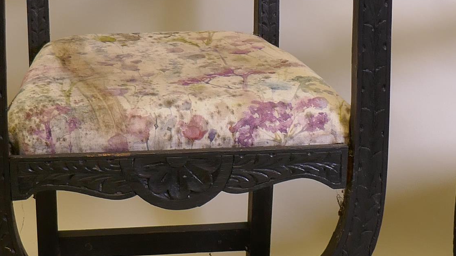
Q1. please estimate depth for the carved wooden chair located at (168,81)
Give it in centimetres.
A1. 215.2

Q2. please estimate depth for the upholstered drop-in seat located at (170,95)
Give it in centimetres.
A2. 209.2

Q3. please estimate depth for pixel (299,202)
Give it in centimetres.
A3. 301.2

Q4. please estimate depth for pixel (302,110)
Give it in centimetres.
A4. 209.6

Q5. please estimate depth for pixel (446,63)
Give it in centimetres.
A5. 291.8

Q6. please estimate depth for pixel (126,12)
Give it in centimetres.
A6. 295.5

